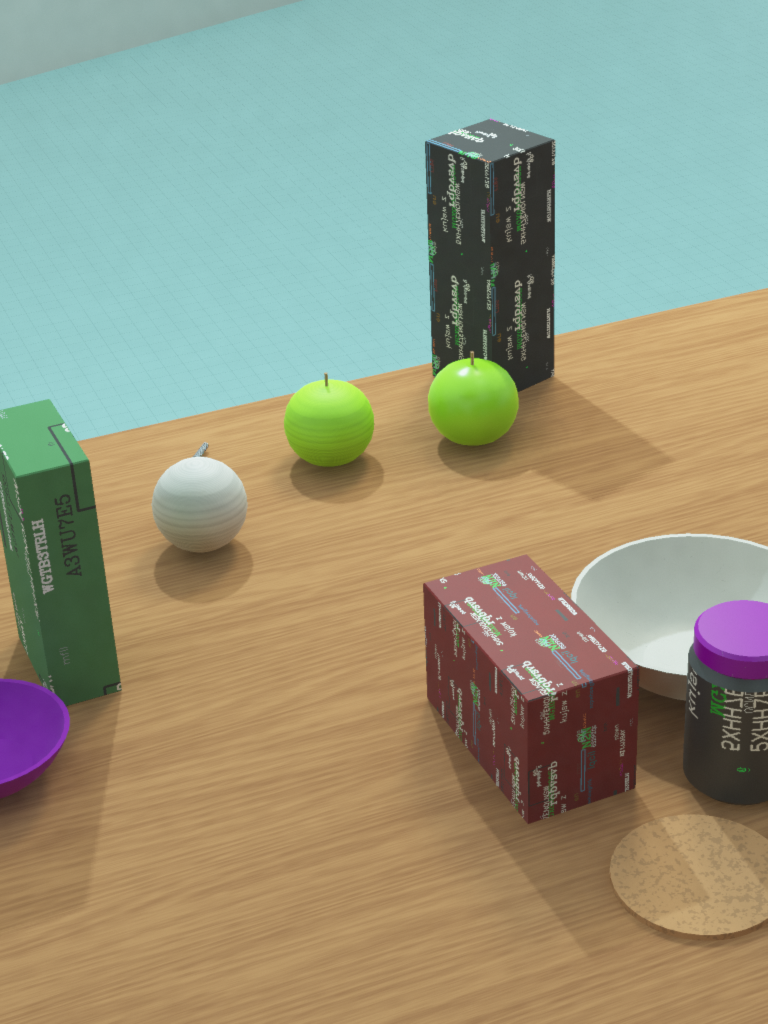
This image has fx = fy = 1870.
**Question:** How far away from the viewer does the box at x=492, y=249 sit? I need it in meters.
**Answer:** 1.39 metres

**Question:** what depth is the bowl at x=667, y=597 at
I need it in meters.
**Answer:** 1.18 metres

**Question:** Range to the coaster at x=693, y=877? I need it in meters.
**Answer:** 0.98 metres

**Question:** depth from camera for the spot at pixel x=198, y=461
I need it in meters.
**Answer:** 1.26 metres

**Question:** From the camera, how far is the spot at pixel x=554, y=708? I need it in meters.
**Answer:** 0.99 metres

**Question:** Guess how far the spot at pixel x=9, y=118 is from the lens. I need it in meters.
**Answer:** 4.59 metres

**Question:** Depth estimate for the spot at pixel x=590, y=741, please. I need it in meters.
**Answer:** 1.02 metres

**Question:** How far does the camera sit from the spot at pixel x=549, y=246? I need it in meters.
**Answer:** 1.43 metres

